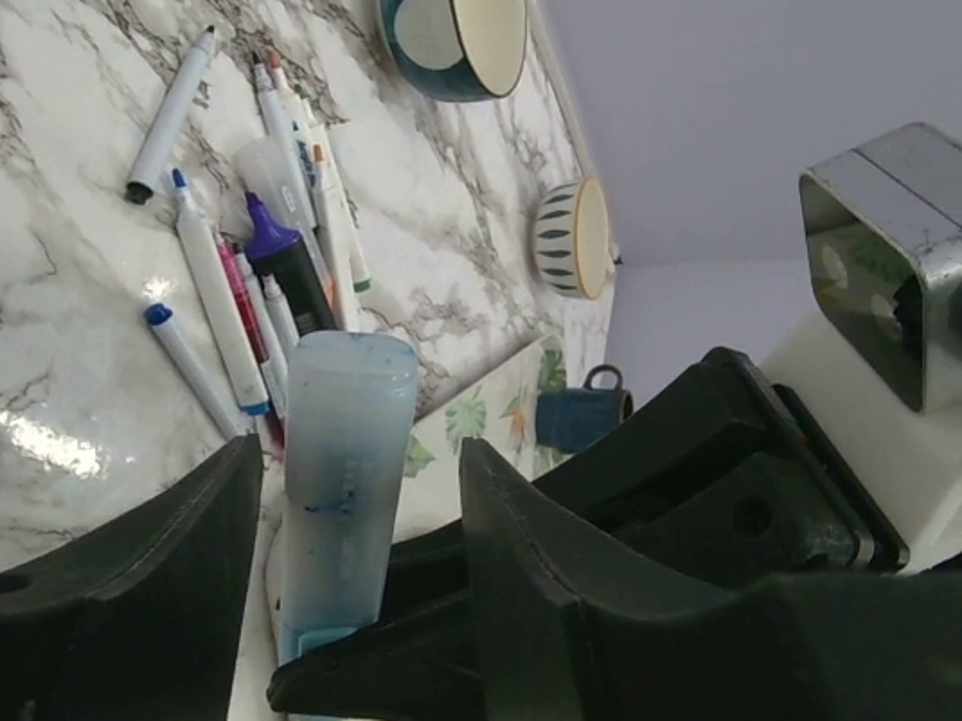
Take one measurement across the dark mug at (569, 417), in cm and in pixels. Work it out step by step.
Actual size ~ 9.1 cm
Endpoints: (536, 434), (626, 390)
Size in pixels = sqrt((626 - 536)**2 + (434 - 390)**2) = 100 px
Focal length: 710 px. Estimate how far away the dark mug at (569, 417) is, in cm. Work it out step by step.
Distance = focal length * actual size / size in pixels = 710 * 9.1 / 100 = 64.6 cm
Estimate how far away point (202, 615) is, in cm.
10.4
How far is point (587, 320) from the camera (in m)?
0.827
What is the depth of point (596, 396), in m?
0.641
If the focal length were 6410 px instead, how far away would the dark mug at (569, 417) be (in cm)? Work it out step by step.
Distance = focal length * actual size / size in pixels = 6410 * 9.1 / 100 = 583.3 cm
